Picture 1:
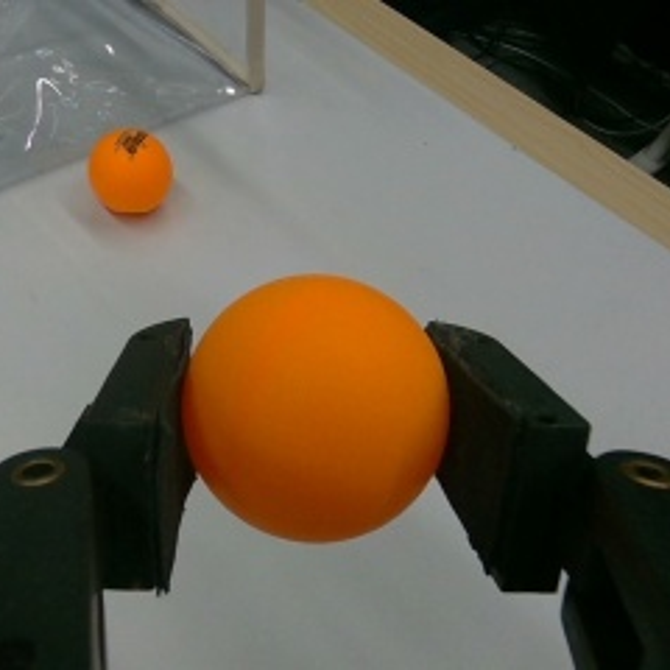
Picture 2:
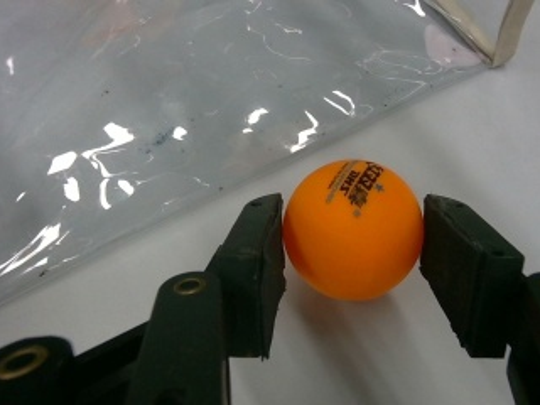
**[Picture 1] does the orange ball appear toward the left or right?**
left

